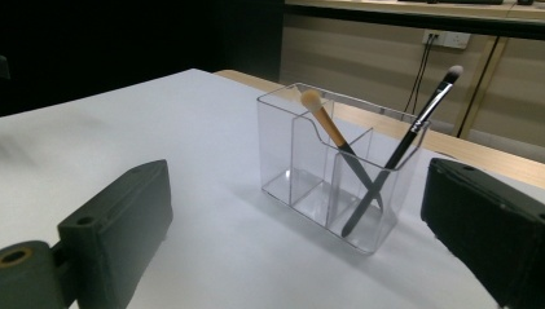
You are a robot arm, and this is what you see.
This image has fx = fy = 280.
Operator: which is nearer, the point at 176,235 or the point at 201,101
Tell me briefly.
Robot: The point at 176,235 is the nearer one.
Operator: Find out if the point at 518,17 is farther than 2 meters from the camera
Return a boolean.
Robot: false
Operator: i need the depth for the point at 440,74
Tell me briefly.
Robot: Close to 1.278 meters.
